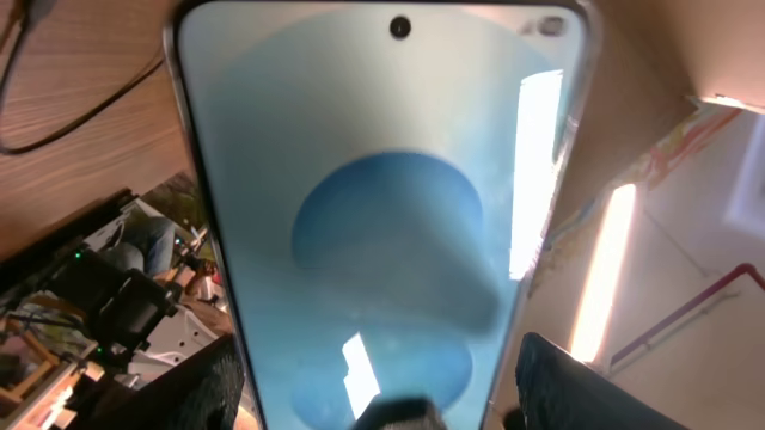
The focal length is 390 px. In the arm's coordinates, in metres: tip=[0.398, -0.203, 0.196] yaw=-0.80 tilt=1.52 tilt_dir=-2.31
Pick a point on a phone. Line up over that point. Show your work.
Phone: pixel (375, 111)
Where the gripper would land: (379, 353)
Gap right in the picture ≈ 0.044 m
Gap up in the picture ≈ 0.004 m
Picture right, in the arm's axes = (cos(yaw), sin(yaw)) = (cos(-0.80), sin(-0.80)) = (0.697, -0.717)
Picture up, in the arm's axes = (-sin(yaw), cos(yaw)) = (0.717, 0.697)
Move = gap right * picture right + gap up * picture up = 0.044 * (0.697, -0.717) + 0.004 * (0.717, 0.697) = (0.034, -0.029) m
New position = tip + move = (0.398, -0.203) + (0.034, -0.029) = (0.432, -0.232) m
Distance to move = sqrt(0.034^2 + (-0.029)^2) = 0.045 m
Lined up before the move (within 0.02 m)? 0.045 >= 0.02, so no
